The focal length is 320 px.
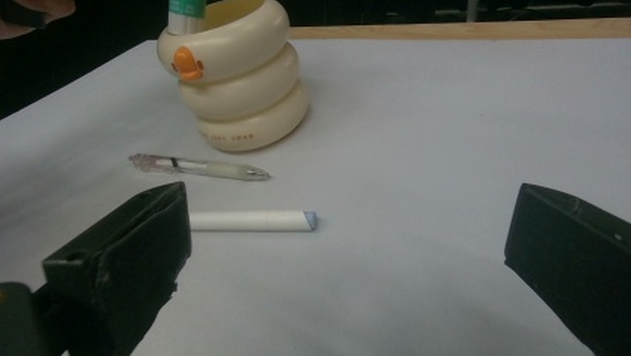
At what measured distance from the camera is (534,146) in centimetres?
21.2

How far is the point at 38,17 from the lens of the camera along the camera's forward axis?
9.44 inches

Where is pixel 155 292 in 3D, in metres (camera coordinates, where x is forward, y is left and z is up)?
(0.070, 0.035, -0.025)

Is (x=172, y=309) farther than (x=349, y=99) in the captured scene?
No

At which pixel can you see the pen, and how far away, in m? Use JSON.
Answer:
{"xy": [200, 169], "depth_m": 0.269}

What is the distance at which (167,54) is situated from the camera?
0.223 meters

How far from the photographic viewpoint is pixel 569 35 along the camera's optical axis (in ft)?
1.118

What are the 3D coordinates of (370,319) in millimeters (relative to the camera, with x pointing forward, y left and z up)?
(156, -27, -68)

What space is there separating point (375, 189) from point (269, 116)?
0.101 metres

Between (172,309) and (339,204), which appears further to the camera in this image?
(339,204)

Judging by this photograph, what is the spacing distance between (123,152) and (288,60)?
0.659 ft

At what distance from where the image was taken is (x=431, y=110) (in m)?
0.264

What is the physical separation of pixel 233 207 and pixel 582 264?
201mm

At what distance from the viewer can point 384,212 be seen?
200 millimetres

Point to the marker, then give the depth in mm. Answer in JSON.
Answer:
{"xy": [252, 221], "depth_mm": 206}

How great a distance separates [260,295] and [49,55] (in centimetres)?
63.6

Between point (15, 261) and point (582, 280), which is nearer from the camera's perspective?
point (582, 280)

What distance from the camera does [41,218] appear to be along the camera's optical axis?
273 mm

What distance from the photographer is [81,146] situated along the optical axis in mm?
352
